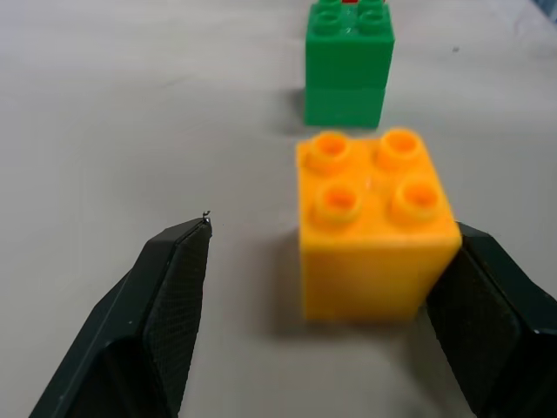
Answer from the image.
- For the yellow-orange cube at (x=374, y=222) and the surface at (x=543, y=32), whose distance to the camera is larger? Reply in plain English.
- The surface at (x=543, y=32), I'd say.
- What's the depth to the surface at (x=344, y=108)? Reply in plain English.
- 5.4 in from the camera.
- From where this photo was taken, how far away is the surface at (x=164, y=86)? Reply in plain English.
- It's roughly 6.8 in from the lens.
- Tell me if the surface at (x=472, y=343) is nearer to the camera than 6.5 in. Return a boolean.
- True
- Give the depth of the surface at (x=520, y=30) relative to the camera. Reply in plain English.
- It's roughly 7.7 in from the lens.
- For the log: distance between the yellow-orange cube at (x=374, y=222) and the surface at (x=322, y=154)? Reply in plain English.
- I get 0.8 in.
